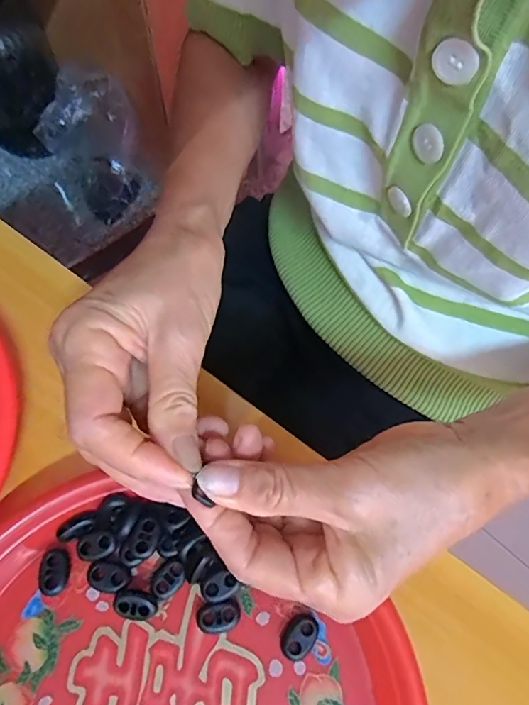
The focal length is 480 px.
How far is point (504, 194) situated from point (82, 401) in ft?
0.631

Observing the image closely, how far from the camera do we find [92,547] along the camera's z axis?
253mm

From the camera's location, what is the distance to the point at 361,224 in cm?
30.0

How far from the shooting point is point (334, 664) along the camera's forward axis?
245 millimetres

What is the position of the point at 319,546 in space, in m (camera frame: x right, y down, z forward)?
(0.022, 0.079, 0.196)

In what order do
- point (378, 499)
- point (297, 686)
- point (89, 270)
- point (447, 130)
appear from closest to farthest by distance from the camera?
1. point (378, 499)
2. point (447, 130)
3. point (297, 686)
4. point (89, 270)

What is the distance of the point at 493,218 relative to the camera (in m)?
0.216

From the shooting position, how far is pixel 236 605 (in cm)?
24.9

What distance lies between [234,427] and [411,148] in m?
0.182

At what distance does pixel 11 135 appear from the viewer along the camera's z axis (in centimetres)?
88.9

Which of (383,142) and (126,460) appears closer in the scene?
(126,460)

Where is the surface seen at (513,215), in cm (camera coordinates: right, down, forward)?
(10.6, -5.8, 20.5)

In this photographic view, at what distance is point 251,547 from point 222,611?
77 mm

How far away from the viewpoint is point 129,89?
2.699 ft

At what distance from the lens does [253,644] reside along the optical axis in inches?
9.70

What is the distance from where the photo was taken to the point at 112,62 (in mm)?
777

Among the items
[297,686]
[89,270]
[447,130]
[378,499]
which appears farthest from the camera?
[89,270]

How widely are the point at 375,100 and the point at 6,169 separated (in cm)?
91.7

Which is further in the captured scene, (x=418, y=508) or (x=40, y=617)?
(x=40, y=617)

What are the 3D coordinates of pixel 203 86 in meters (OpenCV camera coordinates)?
(-0.041, -0.177, 0.322)

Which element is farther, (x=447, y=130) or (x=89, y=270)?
(x=89, y=270)

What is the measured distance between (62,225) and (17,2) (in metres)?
0.335
